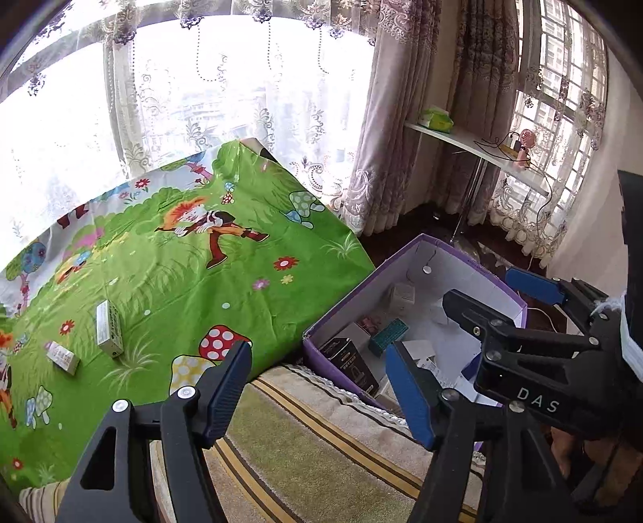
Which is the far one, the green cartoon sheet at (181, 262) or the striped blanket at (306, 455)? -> For the green cartoon sheet at (181, 262) versus the striped blanket at (306, 455), the deeper object is the green cartoon sheet.
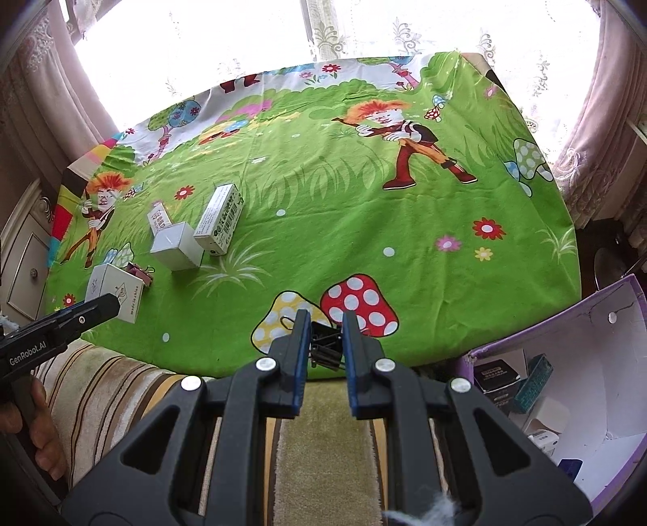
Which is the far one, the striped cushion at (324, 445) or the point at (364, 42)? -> For the striped cushion at (324, 445) versus the point at (364, 42), the deeper object is the point at (364, 42).
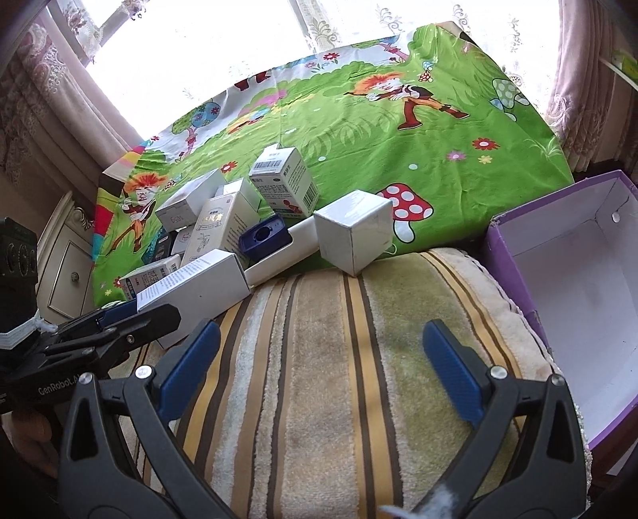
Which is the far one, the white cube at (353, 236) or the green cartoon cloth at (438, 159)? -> For the white cube at (353, 236) versus the green cartoon cloth at (438, 159), the deeper object is the green cartoon cloth.
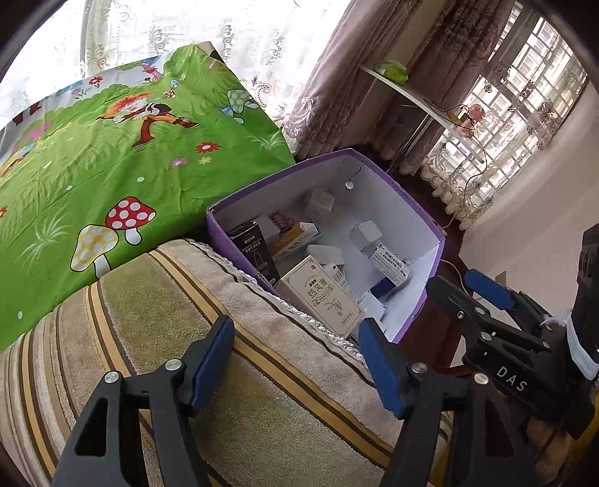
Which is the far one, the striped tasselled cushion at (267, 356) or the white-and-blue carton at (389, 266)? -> For the striped tasselled cushion at (267, 356) versus the white-and-blue carton at (389, 266), the deeper object is the white-and-blue carton.
